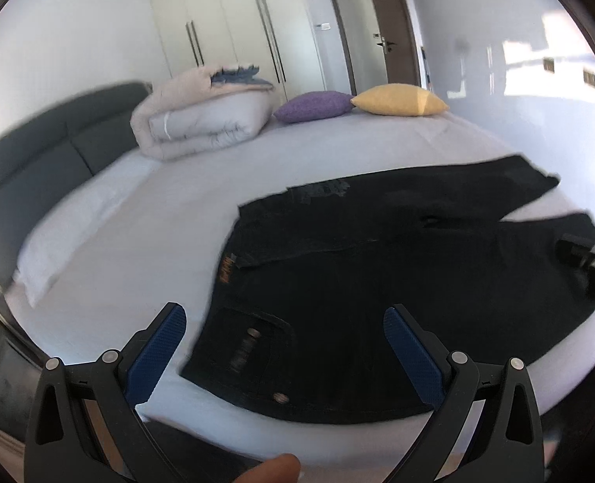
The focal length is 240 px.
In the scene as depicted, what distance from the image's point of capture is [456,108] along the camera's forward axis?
1.80m

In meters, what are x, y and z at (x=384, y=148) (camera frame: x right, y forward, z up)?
(0.209, 0.518, 0.218)

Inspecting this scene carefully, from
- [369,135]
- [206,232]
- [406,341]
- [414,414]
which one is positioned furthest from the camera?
[369,135]

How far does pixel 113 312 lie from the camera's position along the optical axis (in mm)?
271

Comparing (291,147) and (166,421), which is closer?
(166,421)

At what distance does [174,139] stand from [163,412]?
105.8cm

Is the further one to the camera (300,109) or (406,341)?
(300,109)

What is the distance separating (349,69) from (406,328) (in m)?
3.25

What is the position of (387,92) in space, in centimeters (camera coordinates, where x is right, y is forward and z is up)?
(34.8, 74.8, 56.6)

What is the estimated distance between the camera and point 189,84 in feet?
2.48

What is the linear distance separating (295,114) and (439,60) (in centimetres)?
232.8

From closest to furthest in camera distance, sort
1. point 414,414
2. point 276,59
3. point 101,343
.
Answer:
point 414,414
point 101,343
point 276,59

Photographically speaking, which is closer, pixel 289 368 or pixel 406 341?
pixel 406 341

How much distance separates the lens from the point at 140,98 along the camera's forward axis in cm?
141.2

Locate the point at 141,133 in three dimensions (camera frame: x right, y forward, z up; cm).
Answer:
(-75.6, 90.6, 52.4)

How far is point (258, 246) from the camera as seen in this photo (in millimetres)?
305

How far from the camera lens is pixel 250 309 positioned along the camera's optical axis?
9.20 inches

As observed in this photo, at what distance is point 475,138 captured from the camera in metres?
0.49

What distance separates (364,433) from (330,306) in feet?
0.40

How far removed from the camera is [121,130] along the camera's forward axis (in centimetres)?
121.9

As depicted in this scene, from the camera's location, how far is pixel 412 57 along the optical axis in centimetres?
173.1

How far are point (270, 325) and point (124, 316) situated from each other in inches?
8.76

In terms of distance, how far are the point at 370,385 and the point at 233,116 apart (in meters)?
0.94
